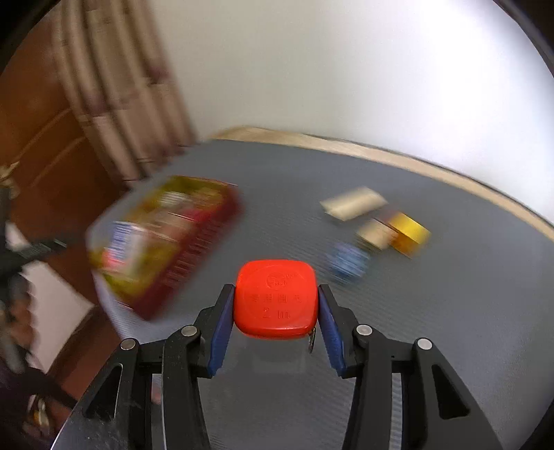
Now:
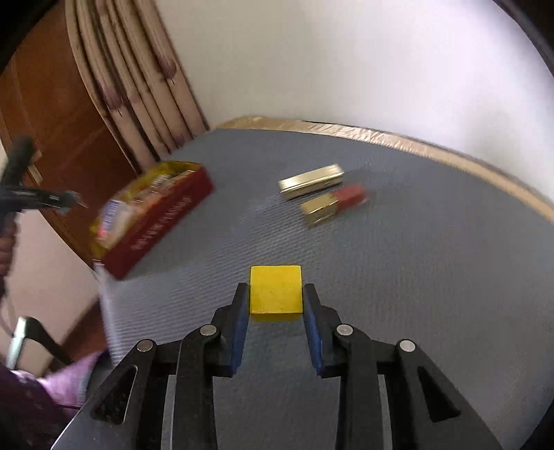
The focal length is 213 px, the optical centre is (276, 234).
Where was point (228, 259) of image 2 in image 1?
hidden
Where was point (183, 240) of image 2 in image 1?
[226, 274]
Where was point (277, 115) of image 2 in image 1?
[278, 127]
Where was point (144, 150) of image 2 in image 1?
[129, 160]
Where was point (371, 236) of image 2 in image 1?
[416, 260]
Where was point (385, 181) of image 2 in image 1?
[413, 206]
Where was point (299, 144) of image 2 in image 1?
[319, 162]
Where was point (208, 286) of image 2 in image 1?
hidden
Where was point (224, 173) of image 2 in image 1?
[247, 193]
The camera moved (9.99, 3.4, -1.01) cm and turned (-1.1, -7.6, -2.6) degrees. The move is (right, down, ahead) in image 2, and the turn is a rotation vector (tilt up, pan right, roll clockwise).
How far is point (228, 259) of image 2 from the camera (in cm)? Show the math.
Same point in image 1: hidden, so can't triangulate
Depth by eye ≈ 23.4 cm
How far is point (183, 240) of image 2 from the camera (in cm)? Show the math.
Same point in image 1: (226, 274)
Lens distortion: too large to triangulate
Depth by eye ≈ 27.9 cm
